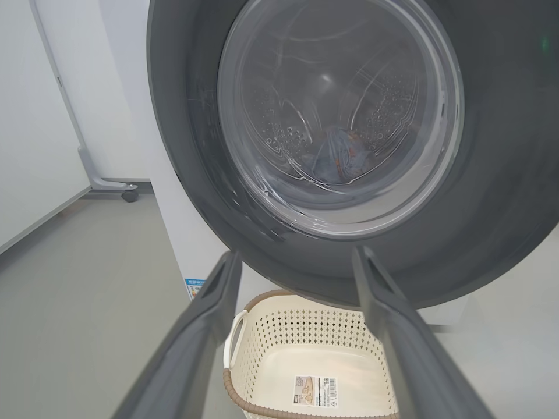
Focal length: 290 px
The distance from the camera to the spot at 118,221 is 1.054 m.
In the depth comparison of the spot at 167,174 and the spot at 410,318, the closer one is the spot at 410,318.
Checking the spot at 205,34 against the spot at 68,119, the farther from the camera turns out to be the spot at 68,119.
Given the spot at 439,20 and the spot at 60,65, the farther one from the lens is the spot at 60,65.
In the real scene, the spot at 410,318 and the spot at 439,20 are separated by 0.396 m, point to point.
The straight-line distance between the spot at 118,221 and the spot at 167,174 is 0.708 m.
